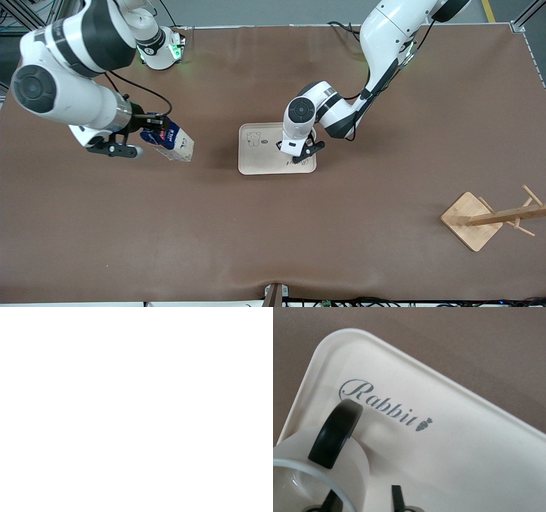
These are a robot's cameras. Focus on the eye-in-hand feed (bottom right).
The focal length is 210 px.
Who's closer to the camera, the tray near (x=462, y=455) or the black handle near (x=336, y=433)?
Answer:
the black handle
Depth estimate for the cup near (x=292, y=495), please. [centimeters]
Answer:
20.4 cm
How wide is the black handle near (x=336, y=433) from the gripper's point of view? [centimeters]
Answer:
1.6 cm
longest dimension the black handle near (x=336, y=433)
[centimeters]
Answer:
4.7 cm
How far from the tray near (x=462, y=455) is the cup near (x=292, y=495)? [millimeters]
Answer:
170 mm
